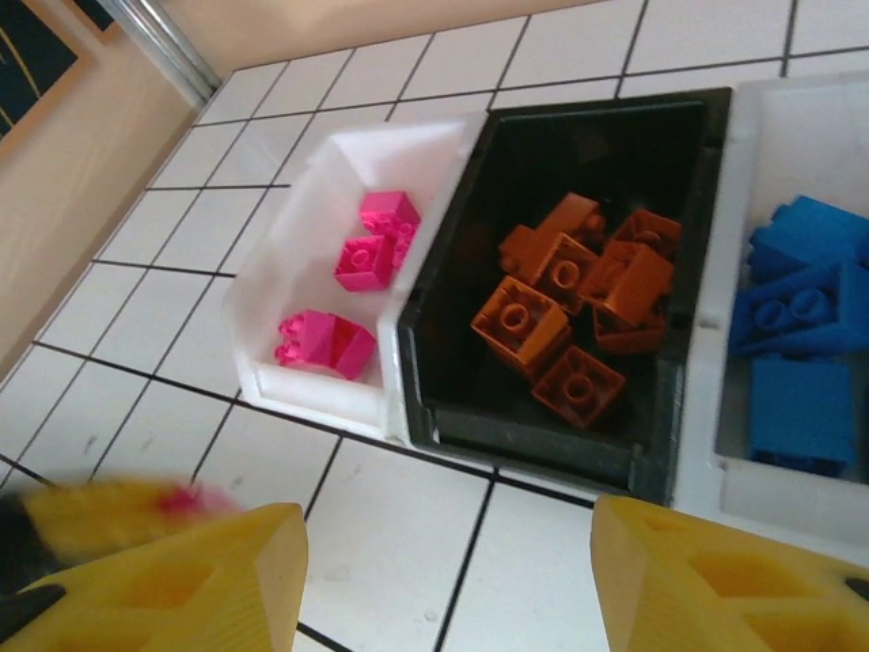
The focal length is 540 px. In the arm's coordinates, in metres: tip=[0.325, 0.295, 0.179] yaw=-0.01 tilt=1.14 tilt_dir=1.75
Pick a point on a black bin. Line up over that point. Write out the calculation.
Black bin: at (543, 454)
Spot straight below the gripper: (606, 639)
Gap right in the image: about -0.008 m
Gap up in the image: about 0.066 m
Image right, in the arm's axes = (cos(yaw), sin(yaw)) = (cos(-0.01), sin(-0.01)) = (1.000, -0.010)
Image up, in the arm's axes = (-sin(yaw), cos(yaw)) = (0.010, 1.000)
Move = gap right * image right + gap up * image up = -0.008 * (1.000, -0.010) + 0.066 * (0.010, 1.000) = (-0.007, 0.066) m
New position = tip + move = (0.325, 0.295) + (-0.007, 0.066) = (0.318, 0.361) m
Distance to move = sqrt((-0.007)^2 + 0.066^2) = 0.066 m
Lined up before moving (within 0.02 m)? 0.066 >= 0.02, so no
